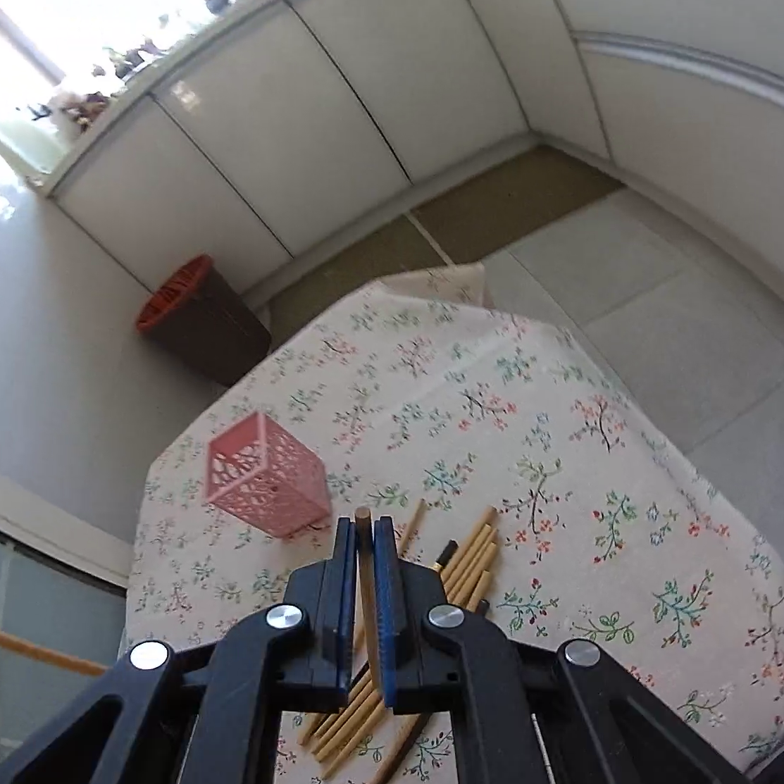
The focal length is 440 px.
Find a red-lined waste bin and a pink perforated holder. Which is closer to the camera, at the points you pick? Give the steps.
Red-lined waste bin: at (194, 315), depth ≈ 94.5 cm
Pink perforated holder: at (265, 477), depth ≈ 34.7 cm
Comparison: 34.7 < 94.5
Closer to the camera: pink perforated holder
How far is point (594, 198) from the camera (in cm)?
81.6
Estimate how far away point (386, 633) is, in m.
0.078
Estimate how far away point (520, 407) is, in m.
0.362
